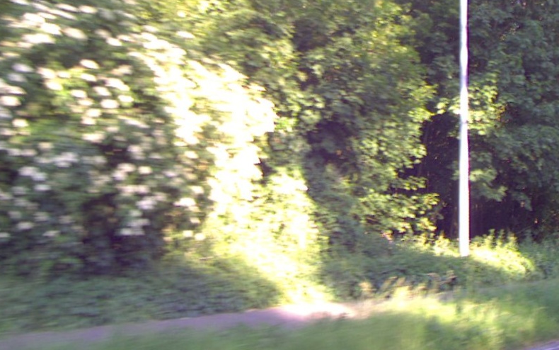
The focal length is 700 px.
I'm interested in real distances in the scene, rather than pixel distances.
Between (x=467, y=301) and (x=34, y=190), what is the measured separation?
558 centimetres

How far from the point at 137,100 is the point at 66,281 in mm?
2571

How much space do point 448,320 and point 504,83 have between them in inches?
505

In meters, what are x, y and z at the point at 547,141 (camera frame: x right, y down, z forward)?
(6.94, -0.82, 18.42)

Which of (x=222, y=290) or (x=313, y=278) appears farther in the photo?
(x=313, y=278)

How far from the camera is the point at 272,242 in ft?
42.7

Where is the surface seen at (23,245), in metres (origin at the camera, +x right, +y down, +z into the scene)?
(-3.28, 0.87, 8.91)

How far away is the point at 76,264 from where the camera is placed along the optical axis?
8.80 meters

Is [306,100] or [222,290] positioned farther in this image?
[306,100]

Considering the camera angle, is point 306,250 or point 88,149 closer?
point 88,149

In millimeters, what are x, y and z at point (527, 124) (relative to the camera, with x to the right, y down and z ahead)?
(6728, -1314, 19294)

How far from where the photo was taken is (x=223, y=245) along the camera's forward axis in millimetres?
12253

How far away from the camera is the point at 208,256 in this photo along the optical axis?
36.6 ft

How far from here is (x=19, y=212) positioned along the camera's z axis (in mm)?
8540

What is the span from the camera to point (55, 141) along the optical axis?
8421 mm

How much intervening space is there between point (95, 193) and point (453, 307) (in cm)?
469

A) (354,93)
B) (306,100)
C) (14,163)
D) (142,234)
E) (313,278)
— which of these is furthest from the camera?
(354,93)

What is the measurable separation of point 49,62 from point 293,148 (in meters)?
6.67

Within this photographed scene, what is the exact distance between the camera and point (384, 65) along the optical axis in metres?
16.3

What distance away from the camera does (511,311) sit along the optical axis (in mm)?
8876

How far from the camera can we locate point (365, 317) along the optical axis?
7.81 m

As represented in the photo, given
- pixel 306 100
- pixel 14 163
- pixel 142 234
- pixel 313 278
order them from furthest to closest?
pixel 306 100 → pixel 313 278 → pixel 142 234 → pixel 14 163

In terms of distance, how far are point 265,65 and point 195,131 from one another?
13.7 ft
